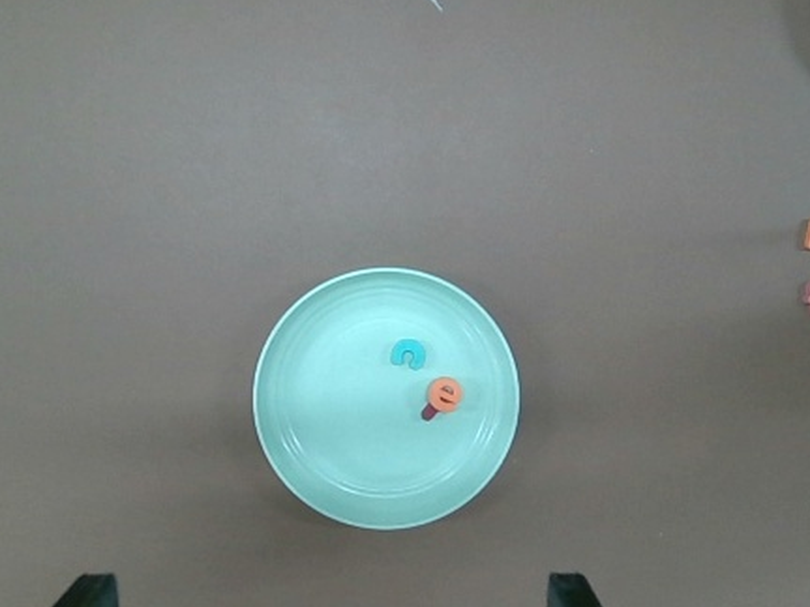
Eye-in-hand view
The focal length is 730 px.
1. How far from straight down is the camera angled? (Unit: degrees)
5 degrees
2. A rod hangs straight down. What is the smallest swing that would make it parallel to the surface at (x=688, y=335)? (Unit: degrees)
90 degrees
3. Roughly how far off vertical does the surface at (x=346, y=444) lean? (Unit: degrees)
88 degrees
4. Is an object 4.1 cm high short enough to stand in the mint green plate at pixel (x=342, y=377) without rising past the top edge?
no
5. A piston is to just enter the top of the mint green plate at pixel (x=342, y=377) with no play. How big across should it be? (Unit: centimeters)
18.5 cm
